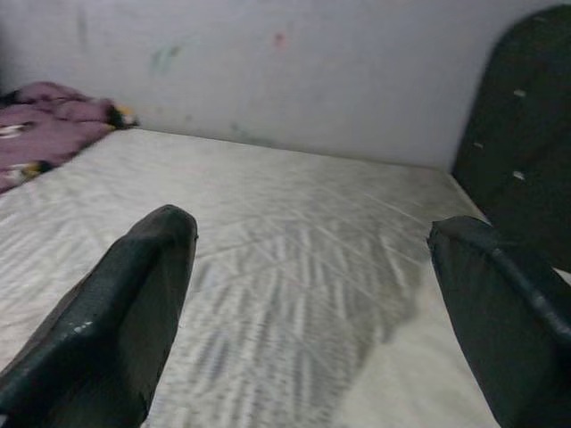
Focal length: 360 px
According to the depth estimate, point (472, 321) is 8 centimeters from the camera.
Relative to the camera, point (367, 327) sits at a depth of 66 centimeters.
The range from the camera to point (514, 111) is 102 centimeters.
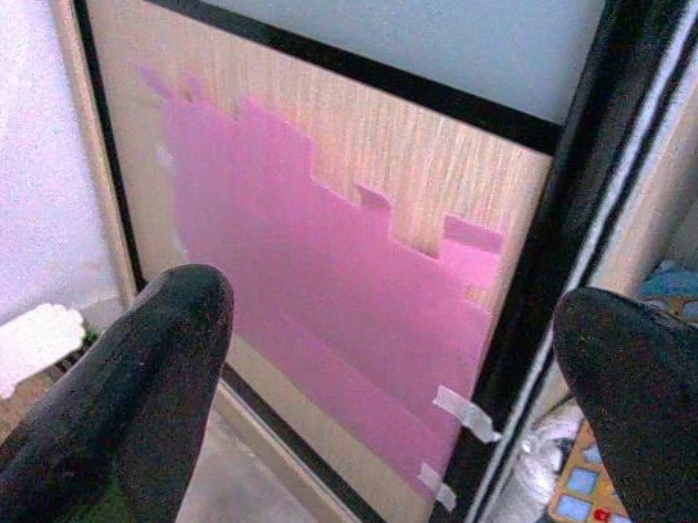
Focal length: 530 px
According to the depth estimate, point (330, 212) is 56 centimeters from the camera.
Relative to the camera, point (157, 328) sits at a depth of 7 centimeters.
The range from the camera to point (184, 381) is 8 centimeters.
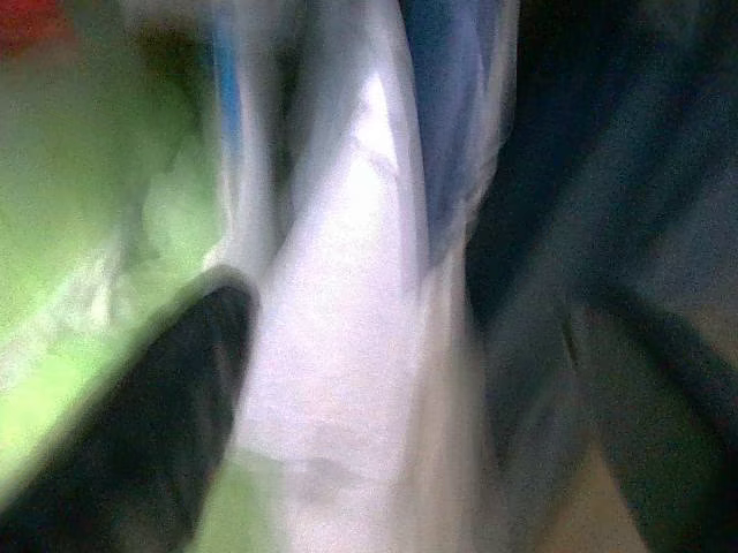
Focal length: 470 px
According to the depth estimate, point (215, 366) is 8 centimeters from the camera.
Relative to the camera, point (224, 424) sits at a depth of 9 centimeters.
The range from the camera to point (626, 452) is 8 centimeters.
